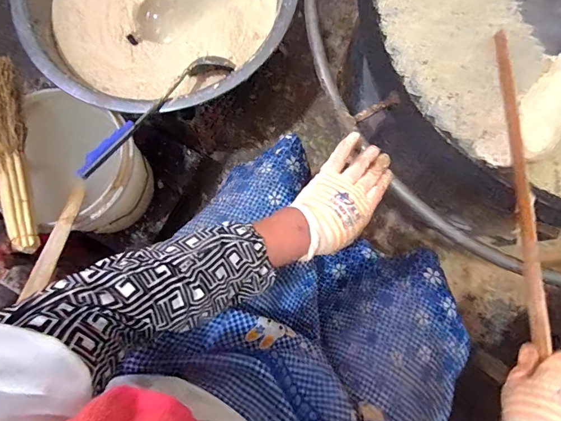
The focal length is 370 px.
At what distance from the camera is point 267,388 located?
1.307 feet

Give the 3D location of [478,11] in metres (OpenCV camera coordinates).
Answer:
(0.268, -0.271, 0.515)

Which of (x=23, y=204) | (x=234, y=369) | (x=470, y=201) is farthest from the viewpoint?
(x=470, y=201)

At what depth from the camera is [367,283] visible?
1.796ft

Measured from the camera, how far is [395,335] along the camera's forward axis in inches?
19.18

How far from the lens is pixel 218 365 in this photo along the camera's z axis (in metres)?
0.40

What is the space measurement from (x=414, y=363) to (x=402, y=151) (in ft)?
1.19

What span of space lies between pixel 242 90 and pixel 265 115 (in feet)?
0.31

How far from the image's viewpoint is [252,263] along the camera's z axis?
0.38 metres

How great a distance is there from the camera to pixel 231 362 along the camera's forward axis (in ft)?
1.33

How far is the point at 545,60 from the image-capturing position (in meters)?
0.51

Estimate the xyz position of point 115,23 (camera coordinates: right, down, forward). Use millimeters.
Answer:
(-332, -376, 713)

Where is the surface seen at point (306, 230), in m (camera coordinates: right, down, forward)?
(0.028, 0.021, 0.419)

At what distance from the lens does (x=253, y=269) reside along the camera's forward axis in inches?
14.93

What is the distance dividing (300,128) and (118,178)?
1.831 ft

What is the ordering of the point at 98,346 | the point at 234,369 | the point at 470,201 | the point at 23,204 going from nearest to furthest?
the point at 98,346 < the point at 234,369 < the point at 23,204 < the point at 470,201

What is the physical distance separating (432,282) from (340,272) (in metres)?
0.13

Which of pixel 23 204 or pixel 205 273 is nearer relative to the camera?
pixel 205 273

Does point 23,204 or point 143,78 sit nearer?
point 23,204

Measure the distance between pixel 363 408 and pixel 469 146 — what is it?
1.132 feet

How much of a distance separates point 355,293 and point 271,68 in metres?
0.74

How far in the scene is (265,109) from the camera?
103.4cm

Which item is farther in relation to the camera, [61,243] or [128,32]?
[128,32]
